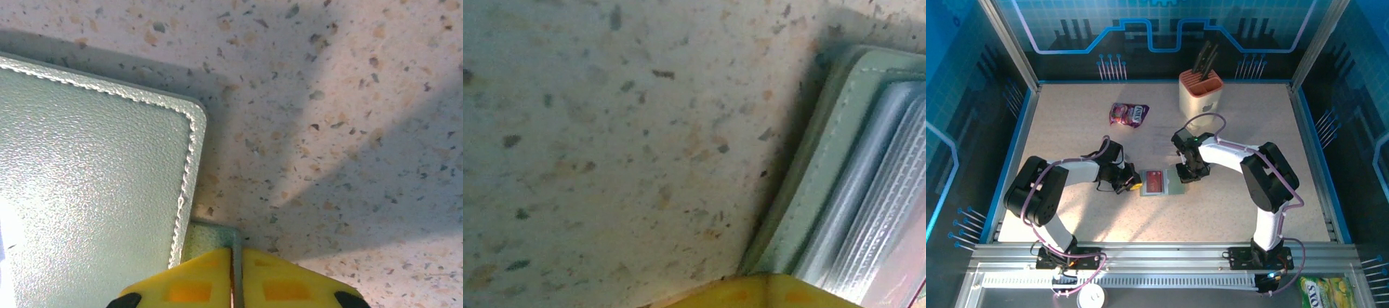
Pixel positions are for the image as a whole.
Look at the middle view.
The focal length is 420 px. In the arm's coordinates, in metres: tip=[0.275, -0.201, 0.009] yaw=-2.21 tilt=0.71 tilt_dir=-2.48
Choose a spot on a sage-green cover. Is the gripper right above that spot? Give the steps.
Sage-green cover: pixel (845, 143)
Going straight down, the gripper lands at: (753, 285)
Offset right in the picture ~ 0.019 m
Offset up in the picture ~ 0.034 m
Picture right, in the arm's axes = (cos(yaw), sin(yaw)) = (cos(-2.21), sin(-2.21)) = (-0.597, -0.803)
Picture up, in the arm's axes = (-sin(yaw), cos(yaw)) = (0.803, -0.597)
Move = offset right * picture right + offset up * picture up = 0.019 * (-0.597, -0.803) + 0.034 * (0.803, -0.597) = (0.016, -0.036) m
Target = tip + move = (0.275, -0.201) + (0.016, -0.036) = (0.291, -0.237) m
Distance to move = sqrt(0.016**2 + (-0.036)**2) = 0.039 m
Lined up (within 0.02 m)? 0.039 >= 0.02, so no
